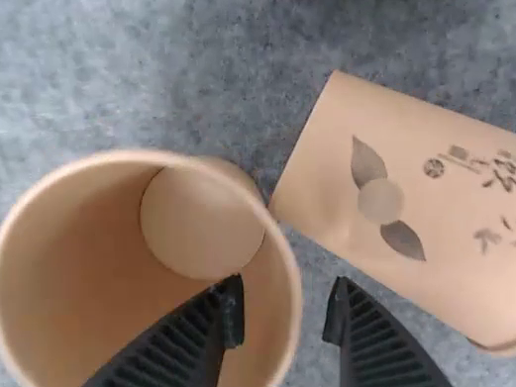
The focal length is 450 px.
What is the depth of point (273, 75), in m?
0.174
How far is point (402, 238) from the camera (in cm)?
12.9
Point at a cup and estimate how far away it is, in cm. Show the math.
Position in the image: (462, 214)
Edges: (404, 296), (487, 125)
Span in the image = √((487 - 404)² + (296 - 125)²) = 190 px
True span ≈ 5.5 cm
Depth = focal length · true span / span in the image = 450 · 5.5 / 190 = 13.0 cm
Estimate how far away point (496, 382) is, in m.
0.209
